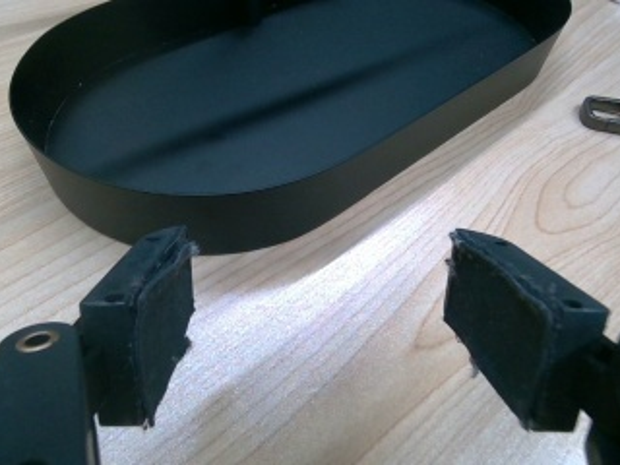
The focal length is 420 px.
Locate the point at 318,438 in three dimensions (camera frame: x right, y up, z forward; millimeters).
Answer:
(2, -56, 115)

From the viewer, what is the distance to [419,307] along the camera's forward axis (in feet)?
0.469

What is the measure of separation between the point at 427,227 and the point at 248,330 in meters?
0.079

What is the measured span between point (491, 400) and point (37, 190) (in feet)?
0.577

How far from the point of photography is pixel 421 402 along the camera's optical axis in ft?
0.405

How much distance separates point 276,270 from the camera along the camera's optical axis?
147 millimetres

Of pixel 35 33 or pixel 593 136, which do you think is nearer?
pixel 593 136

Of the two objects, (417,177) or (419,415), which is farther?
(417,177)

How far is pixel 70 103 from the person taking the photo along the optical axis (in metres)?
0.189

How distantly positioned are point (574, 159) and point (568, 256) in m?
0.059

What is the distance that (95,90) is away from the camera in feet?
0.649

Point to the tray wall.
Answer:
[256, 214]

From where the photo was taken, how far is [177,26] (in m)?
0.229

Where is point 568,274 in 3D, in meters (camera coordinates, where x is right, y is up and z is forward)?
(0.092, -0.015, 0.157)

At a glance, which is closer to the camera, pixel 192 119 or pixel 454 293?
pixel 454 293

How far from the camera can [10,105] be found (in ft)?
0.458

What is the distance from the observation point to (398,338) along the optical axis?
0.135 meters

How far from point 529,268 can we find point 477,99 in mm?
133
